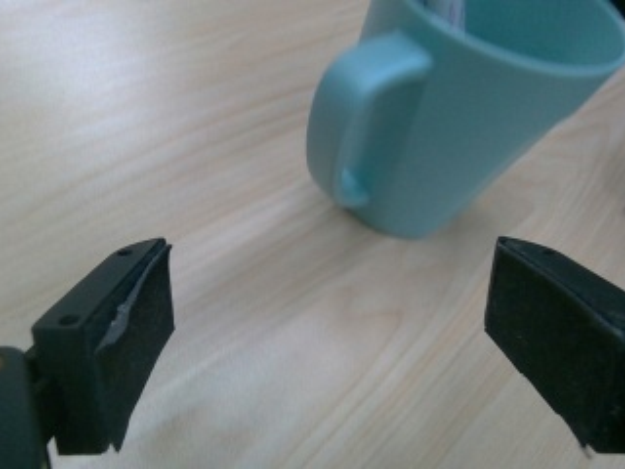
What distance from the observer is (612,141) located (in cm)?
30.1

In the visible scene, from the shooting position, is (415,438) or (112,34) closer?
(415,438)

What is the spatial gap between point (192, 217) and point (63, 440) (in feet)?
0.415

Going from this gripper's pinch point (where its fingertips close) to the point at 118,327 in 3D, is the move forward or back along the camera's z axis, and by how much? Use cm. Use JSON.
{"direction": "back", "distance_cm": 4.5}

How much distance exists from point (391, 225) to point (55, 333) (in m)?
0.157

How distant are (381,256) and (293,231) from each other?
0.138ft

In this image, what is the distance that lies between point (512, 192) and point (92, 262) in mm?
218

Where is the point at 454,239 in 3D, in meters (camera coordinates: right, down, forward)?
(0.070, 0.002, 0.214)

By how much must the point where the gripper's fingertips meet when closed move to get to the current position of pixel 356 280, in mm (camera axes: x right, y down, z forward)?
(16, 12, 73)

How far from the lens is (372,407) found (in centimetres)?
15.8

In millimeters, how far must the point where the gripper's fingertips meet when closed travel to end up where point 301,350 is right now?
62

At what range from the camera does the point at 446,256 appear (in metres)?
0.207

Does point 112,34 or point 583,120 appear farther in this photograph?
point 583,120

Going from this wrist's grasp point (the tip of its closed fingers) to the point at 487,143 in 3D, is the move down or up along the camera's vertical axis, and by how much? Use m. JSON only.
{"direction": "up", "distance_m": 0.039}

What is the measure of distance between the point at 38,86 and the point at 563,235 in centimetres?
28.4

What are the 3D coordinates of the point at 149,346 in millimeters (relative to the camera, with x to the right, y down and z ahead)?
(-32, 22, 81)

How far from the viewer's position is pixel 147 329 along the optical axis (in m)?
0.080

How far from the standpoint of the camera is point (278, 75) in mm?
254

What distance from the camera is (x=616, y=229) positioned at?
0.818ft

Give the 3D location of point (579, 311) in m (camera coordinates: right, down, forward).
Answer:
(0.043, 0.013, 0.071)

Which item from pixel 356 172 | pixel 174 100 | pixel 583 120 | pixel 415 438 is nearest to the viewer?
pixel 415 438

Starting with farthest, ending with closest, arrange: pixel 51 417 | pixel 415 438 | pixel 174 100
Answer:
pixel 174 100, pixel 415 438, pixel 51 417

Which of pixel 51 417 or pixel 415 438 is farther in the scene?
pixel 415 438

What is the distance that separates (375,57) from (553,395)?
9.7 cm

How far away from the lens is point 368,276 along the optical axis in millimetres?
189

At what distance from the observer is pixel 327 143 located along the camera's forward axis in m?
0.139

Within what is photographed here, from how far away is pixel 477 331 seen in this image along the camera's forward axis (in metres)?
0.188
